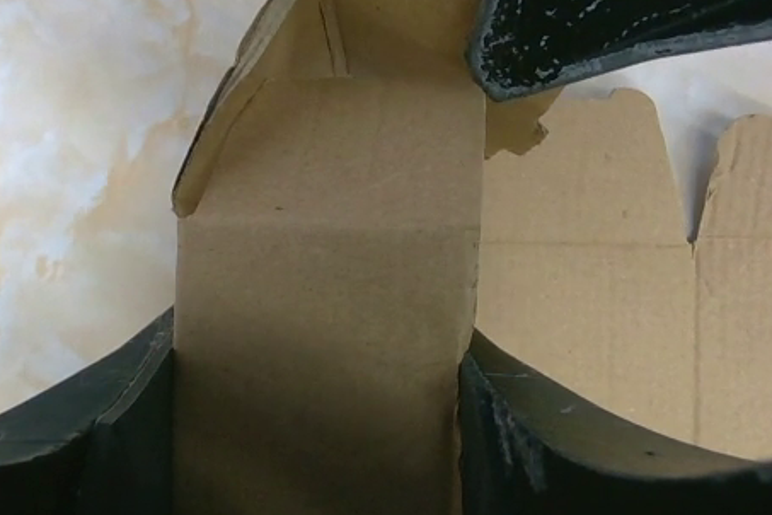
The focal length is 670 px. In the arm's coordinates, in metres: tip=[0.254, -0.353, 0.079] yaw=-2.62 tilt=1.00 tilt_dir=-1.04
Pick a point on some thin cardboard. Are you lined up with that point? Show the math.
Thin cardboard: pixel (326, 193)
Going straight down, the gripper lands at: (311, 313)
Error right in the image: about 0.003 m
Error up in the image: about 0.020 m
Image right, in the arm's axes = (cos(yaw), sin(yaw)) = (cos(-2.62), sin(-2.62)) = (-0.867, -0.498)
Image up, in the arm's axes = (-sin(yaw), cos(yaw)) = (0.498, -0.867)
Move = error right * image right + error up * image up = 0.003 * (-0.867, -0.498) + 0.020 * (0.498, -0.867) = (0.007, -0.019) m
Goal = tip + move = (0.254, -0.353) + (0.007, -0.019) = (0.261, -0.372) m
Length of the move = sqrt(0.007^2 + (-0.019)^2) = 0.02025 m
Lined up (within 0.02 m)? 0.02025 >= 0.02, so no
